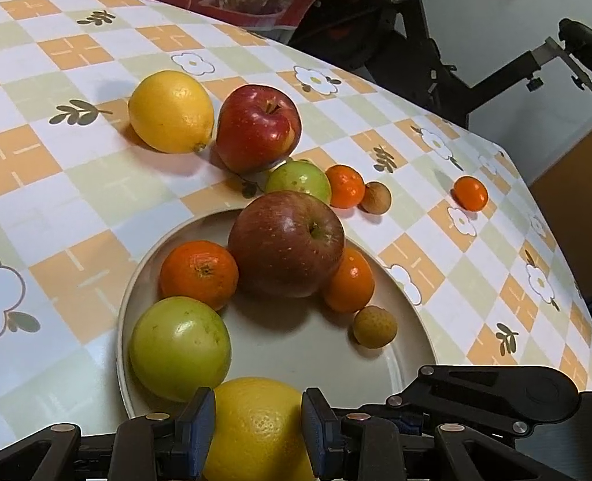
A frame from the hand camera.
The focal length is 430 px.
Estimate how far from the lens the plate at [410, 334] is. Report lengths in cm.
28.1 centimetres.

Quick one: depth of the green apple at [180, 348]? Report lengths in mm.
170 millimetres.

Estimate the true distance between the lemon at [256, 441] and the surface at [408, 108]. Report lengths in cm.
53.9 centimetres.

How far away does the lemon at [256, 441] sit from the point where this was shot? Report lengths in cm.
14.4 centimetres.

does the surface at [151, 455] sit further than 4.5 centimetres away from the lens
Yep.

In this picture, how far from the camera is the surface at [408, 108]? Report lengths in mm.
583 millimetres.

